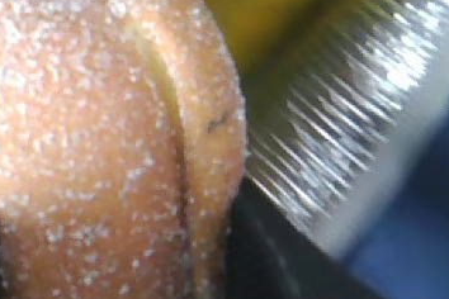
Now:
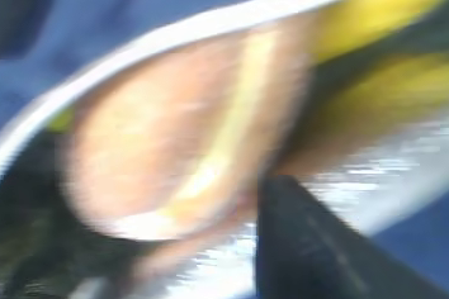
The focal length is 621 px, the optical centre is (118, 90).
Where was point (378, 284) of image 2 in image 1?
on the gripper
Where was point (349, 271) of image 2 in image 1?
on the gripper
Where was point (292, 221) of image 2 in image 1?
on the gripper
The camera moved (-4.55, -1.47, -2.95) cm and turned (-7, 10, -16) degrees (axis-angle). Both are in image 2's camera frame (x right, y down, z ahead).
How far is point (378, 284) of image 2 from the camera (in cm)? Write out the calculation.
In image 1: it moves with the camera, so can't triangulate
Depth ≈ 8.1 cm
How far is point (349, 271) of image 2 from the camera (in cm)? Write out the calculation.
In image 1: it moves with the camera, so can't triangulate
Depth ≈ 8.4 cm
